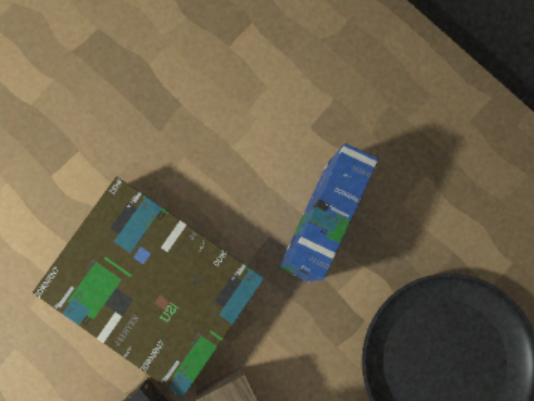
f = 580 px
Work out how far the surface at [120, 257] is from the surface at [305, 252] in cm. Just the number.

19.8

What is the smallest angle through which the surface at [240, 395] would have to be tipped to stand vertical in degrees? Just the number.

90

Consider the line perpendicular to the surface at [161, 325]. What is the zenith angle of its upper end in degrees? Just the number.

0

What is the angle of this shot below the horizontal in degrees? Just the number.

79

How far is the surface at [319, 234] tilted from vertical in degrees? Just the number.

90

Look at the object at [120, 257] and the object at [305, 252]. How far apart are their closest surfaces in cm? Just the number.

2.5

